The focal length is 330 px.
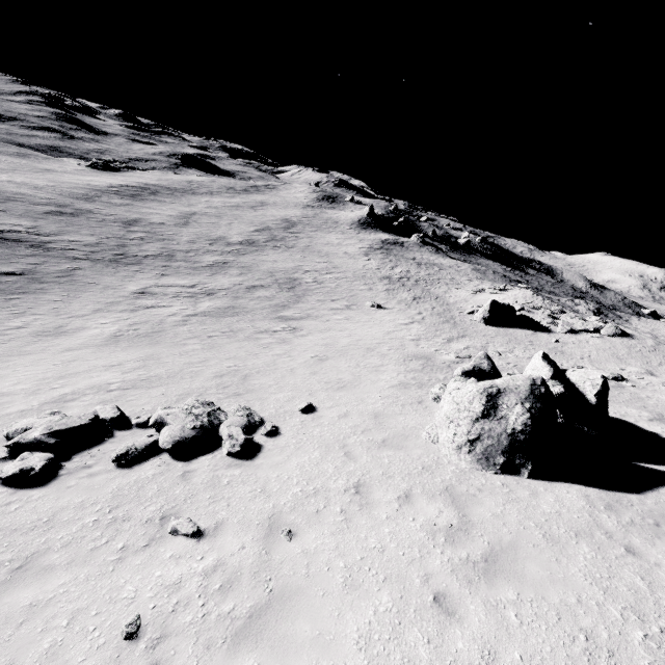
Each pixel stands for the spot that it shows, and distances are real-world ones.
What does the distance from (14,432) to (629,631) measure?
1375 centimetres

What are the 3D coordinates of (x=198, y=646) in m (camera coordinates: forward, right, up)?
(4.59, -1.84, -4.34)

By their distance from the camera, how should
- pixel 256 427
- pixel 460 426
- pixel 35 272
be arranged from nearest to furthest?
pixel 460 426 → pixel 256 427 → pixel 35 272

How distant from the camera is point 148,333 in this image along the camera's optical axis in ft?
63.8

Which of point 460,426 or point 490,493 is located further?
point 460,426

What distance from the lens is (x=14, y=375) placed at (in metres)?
13.1

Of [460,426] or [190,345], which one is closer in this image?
[460,426]

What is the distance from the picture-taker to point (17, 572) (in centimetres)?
557

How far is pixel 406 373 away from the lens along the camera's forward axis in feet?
53.5

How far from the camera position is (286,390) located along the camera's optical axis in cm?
1351

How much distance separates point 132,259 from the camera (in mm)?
33000

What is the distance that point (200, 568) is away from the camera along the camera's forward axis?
226 inches

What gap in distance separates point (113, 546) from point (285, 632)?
11.9 ft

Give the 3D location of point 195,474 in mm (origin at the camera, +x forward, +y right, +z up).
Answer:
(8227, -3381, -3509)

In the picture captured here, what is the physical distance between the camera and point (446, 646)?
15.4 feet

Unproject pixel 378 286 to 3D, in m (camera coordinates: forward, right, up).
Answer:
(40.03, 5.57, 5.57)

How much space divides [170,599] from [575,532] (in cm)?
768

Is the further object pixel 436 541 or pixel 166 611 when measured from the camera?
pixel 436 541

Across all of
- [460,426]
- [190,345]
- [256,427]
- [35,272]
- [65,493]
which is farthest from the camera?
[35,272]

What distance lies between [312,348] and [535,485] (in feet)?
42.4

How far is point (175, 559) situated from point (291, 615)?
236 centimetres

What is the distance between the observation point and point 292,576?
5664mm

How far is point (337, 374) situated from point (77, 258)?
2810 cm
